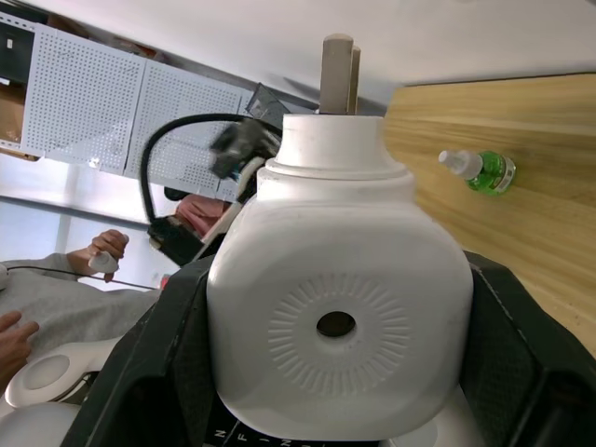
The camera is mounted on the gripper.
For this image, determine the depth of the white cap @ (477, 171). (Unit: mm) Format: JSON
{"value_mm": 365}
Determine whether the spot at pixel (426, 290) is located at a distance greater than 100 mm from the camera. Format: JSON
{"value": false}
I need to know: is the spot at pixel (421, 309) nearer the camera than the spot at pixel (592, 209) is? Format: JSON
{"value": true}
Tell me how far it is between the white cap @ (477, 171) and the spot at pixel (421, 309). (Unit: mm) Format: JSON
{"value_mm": 339}
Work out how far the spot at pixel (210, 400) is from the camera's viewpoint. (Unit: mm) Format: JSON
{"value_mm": 78}
